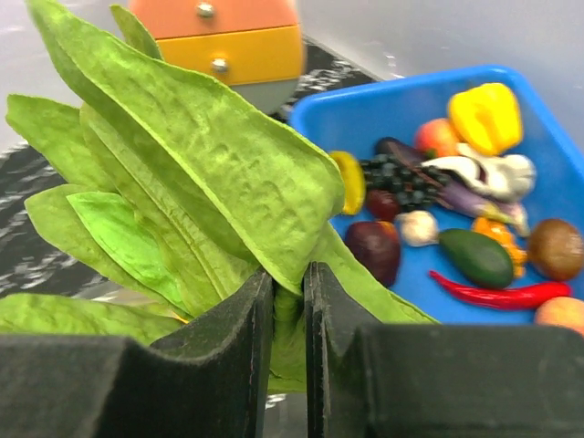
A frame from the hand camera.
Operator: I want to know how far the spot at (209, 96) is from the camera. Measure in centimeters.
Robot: 13.7
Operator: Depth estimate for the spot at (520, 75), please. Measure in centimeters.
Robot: 49.1
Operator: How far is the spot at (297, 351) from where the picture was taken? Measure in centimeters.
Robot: 14.9
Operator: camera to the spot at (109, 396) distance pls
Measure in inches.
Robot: 1.2
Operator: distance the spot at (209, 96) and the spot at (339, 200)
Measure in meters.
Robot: 0.057
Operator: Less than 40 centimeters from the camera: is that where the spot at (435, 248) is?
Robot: no
